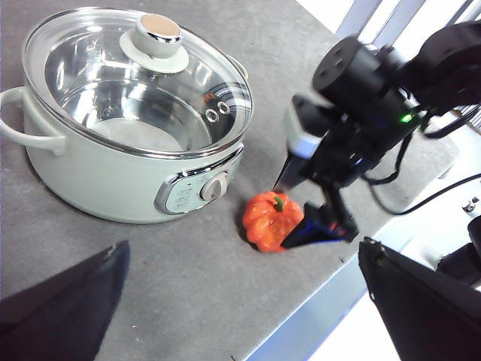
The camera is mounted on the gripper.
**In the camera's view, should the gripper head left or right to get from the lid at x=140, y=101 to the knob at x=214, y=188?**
Right.

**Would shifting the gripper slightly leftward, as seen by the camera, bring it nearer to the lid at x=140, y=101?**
Yes.

